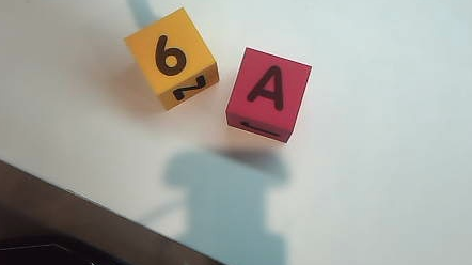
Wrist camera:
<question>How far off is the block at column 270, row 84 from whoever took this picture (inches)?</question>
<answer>13.7 inches</answer>
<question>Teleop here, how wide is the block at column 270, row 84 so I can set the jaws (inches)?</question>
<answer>2.0 inches</answer>
